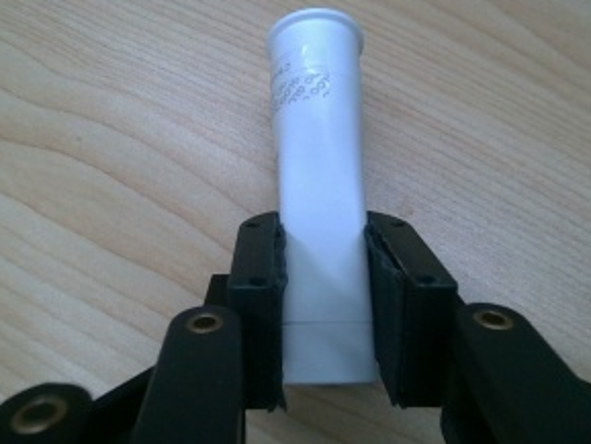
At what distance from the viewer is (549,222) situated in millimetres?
128

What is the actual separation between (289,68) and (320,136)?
1.7 centimetres

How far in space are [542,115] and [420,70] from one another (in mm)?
40

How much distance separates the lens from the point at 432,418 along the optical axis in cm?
11.0

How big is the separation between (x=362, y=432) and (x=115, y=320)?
0.226ft

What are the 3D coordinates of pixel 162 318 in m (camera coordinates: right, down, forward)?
(-0.035, 0.025, 0.116)

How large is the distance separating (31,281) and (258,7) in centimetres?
11.3

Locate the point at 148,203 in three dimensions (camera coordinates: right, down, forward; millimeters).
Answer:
(-42, -5, 127)

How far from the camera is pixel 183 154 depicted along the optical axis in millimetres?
132

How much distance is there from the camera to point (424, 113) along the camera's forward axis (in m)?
0.14

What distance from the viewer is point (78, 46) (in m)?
0.14

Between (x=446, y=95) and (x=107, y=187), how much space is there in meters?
0.11

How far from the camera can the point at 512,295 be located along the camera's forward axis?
0.12 meters

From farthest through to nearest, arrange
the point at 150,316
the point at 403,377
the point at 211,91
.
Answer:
the point at 211,91
the point at 150,316
the point at 403,377

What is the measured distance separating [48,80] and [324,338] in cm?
12.5

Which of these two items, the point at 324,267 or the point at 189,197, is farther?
the point at 189,197

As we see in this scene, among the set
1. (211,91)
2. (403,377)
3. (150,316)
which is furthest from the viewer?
(211,91)

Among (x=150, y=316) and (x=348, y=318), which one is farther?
(x=150, y=316)

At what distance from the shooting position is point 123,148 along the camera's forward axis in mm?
133

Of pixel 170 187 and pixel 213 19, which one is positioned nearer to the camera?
pixel 170 187

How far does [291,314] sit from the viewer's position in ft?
0.26

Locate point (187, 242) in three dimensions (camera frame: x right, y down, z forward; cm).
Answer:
(-3.0, 0.6, 12.3)

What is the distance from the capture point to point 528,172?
0.437ft
